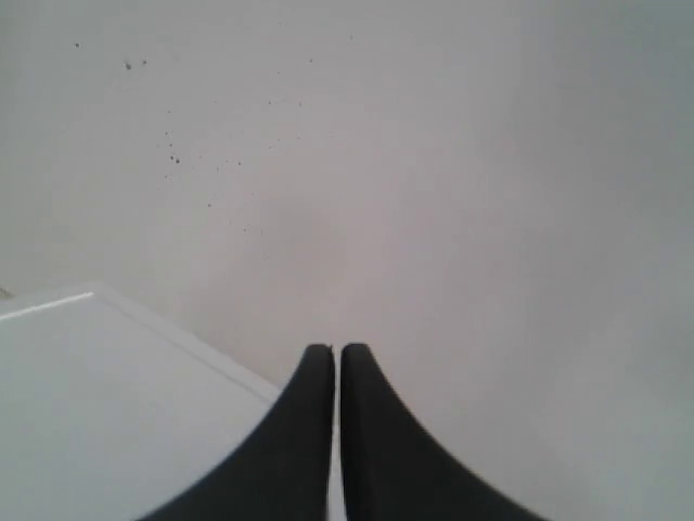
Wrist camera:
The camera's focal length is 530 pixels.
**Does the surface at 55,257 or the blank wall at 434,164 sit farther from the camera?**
The surface at 55,257

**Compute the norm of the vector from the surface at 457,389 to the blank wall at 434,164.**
24.0 centimeters

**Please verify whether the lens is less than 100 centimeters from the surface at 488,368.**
Yes

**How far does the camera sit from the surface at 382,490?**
6.5 centimeters

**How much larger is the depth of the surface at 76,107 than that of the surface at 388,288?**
14.3 centimeters

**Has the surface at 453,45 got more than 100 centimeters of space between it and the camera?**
No

